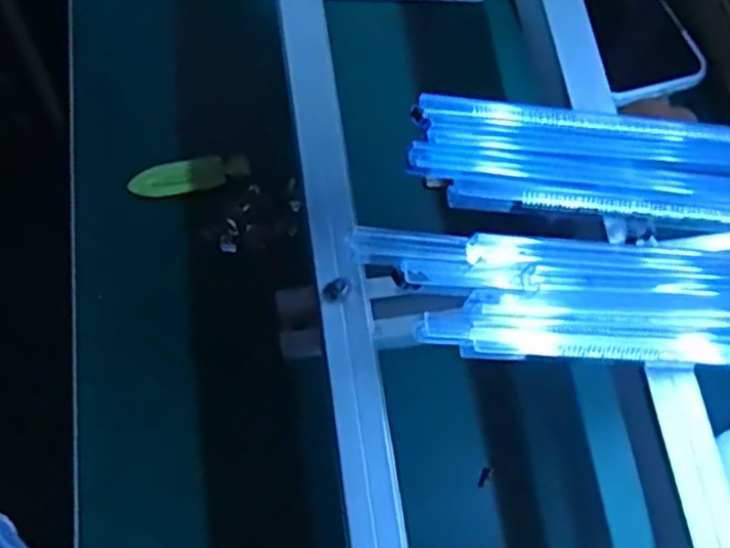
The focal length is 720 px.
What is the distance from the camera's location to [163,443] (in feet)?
1.170

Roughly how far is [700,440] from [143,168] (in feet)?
1.035

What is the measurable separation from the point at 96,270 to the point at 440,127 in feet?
0.640

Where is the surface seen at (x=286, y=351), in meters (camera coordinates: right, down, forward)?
(-0.040, 0.040, 0.370)

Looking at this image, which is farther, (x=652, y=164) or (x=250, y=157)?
(x=250, y=157)

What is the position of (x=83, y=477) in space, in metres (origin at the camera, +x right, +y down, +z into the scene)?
(-0.135, 0.098, 0.344)

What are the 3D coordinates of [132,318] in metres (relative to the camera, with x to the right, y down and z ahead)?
(-0.121, 0.023, 0.375)

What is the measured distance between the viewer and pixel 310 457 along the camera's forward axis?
351 millimetres

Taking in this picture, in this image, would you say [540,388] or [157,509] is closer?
[157,509]

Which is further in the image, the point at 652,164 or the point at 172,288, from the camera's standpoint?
the point at 172,288

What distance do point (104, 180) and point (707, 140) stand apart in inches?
12.56

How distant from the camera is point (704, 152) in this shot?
14.34 inches

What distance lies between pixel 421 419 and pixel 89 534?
0.557ft

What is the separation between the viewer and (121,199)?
397 mm

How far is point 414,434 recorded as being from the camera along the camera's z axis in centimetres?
37.3

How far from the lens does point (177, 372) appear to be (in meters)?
0.370

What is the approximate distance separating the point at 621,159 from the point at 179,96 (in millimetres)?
247

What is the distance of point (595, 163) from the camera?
336 millimetres

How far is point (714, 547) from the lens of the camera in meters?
0.297

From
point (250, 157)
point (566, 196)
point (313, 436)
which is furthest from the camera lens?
point (250, 157)

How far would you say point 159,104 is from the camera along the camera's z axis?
419 millimetres

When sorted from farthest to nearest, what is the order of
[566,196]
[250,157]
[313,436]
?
[250,157], [313,436], [566,196]

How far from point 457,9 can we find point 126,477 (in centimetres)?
35.4
